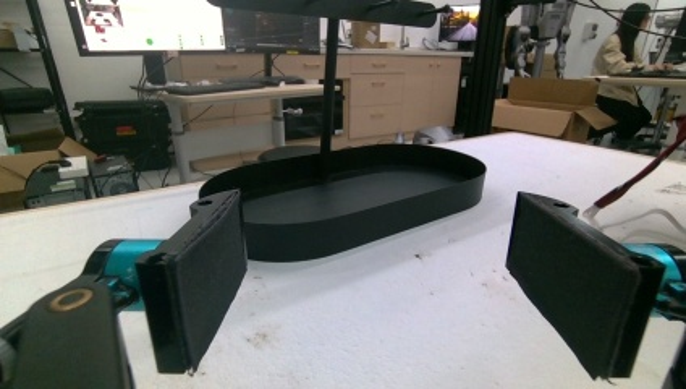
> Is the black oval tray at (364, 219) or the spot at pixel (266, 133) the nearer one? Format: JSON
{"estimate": "black oval tray at (364, 219)"}
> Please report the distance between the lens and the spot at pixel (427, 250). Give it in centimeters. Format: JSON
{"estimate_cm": 27.1}
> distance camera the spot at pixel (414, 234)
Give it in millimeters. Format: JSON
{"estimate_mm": 295}
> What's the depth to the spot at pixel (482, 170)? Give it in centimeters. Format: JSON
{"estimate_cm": 37.3}
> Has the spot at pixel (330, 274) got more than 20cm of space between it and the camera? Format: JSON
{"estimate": true}
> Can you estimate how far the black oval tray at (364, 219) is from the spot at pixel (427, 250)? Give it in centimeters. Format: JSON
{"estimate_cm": 5.4}
